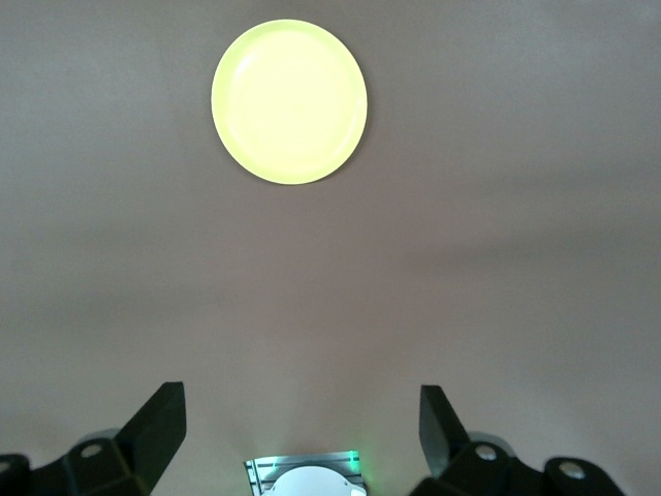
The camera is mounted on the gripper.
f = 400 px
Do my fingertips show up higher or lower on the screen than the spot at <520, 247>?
Lower.
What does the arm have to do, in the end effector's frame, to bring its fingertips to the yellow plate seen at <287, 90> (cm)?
Left by 4.0 centimeters, up by 21.2 centimeters and forward by 34.0 centimeters.
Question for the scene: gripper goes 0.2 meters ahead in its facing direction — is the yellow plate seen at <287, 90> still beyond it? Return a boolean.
True
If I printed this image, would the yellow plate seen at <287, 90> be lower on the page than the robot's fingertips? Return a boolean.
False.
